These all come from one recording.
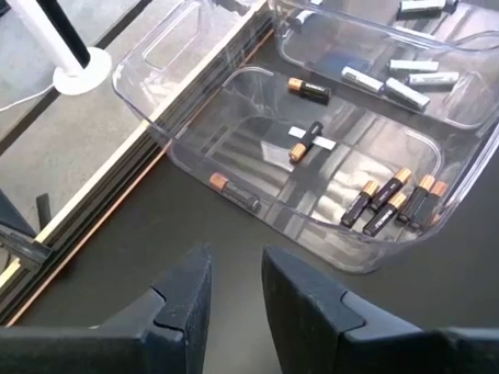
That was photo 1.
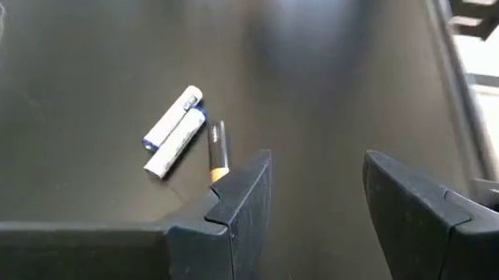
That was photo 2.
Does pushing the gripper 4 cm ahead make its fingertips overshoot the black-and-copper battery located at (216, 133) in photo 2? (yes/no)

No

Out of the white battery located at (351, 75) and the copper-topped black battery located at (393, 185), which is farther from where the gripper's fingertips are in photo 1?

The white battery

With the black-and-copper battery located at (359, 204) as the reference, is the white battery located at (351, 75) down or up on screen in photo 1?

Up

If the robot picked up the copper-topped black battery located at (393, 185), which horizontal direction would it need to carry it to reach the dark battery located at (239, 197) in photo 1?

Left

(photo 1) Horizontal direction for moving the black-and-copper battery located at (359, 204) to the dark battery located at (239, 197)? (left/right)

Left

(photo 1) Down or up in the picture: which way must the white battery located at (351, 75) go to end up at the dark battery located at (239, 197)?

Down

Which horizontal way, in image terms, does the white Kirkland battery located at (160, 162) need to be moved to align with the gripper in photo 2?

Right

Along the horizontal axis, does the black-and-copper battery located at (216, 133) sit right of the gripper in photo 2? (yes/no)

No

